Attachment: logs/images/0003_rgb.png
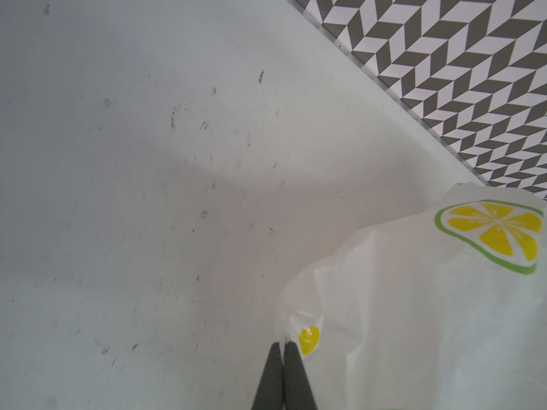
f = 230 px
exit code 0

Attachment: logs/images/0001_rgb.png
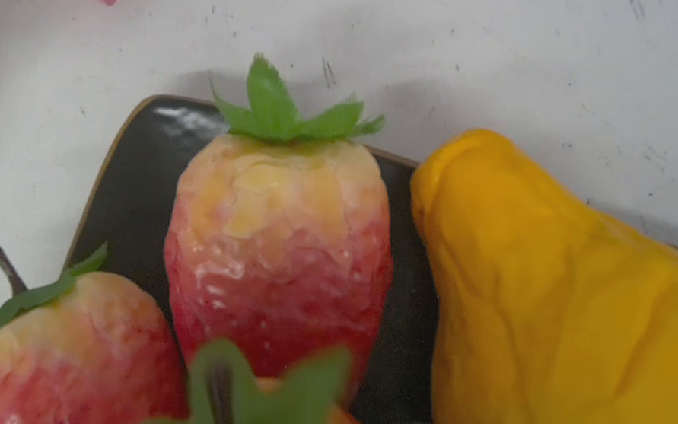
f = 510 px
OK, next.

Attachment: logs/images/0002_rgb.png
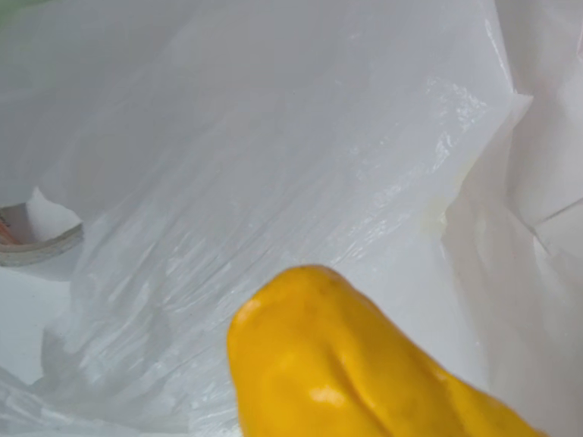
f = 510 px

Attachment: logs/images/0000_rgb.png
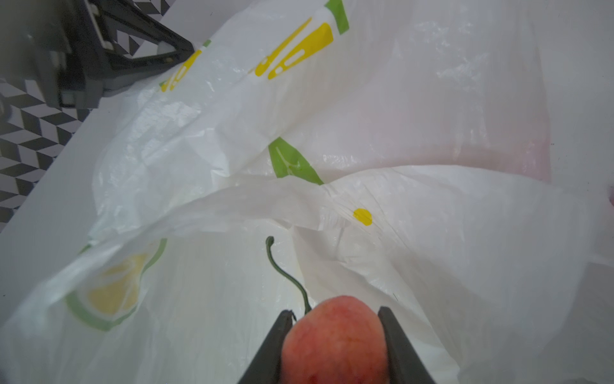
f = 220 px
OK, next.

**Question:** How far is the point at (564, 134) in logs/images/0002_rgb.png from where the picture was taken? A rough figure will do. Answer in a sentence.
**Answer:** Measured from the camera, the point at (564, 134) in logs/images/0002_rgb.png is 199 millimeters away.

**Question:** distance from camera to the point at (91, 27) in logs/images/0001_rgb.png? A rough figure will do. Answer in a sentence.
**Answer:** The z-distance from the camera to the point at (91, 27) in logs/images/0001_rgb.png is 172 millimeters.

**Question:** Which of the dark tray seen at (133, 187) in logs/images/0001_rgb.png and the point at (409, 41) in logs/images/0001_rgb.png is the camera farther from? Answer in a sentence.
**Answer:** In terms of distance to the camera, between the dark tray seen at (133, 187) in logs/images/0001_rgb.png and the point at (409, 41) in logs/images/0001_rgb.png the larger belongs to the point at (409, 41) in logs/images/0001_rgb.png.

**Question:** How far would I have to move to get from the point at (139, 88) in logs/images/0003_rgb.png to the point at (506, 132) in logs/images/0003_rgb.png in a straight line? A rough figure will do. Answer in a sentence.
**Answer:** From the point at (139, 88) in logs/images/0003_rgb.png to the point at (506, 132) in logs/images/0003_rgb.png it is 474 millimeters.

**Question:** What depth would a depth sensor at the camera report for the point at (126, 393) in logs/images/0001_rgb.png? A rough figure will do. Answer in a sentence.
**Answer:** The camera's distance to the point at (126, 393) in logs/images/0001_rgb.png comes out to 104 millimeters.

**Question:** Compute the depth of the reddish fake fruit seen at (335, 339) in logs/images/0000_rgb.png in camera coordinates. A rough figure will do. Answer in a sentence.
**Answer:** Judging by eye, the reddish fake fruit seen at (335, 339) in logs/images/0000_rgb.png is 67 millimeters from the camera.

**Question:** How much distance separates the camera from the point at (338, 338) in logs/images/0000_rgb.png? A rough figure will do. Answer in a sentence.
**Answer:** The point at (338, 338) in logs/images/0000_rgb.png lies at roughly 67 millimeters from the camera.

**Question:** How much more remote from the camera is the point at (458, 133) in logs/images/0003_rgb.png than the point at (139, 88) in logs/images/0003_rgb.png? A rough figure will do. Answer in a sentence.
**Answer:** The offset in depth of the point at (458, 133) in logs/images/0003_rgb.png relative to the point at (139, 88) in logs/images/0003_rgb.png is 193 millimeters.

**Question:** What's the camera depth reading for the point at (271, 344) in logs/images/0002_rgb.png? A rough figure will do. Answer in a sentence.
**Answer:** The picture puts the point at (271, 344) in logs/images/0002_rgb.png at a depth of 77 millimeters.

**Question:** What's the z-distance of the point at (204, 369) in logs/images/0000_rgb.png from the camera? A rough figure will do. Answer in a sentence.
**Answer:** From the lens, the point at (204, 369) in logs/images/0000_rgb.png is about 199 millimeters away.

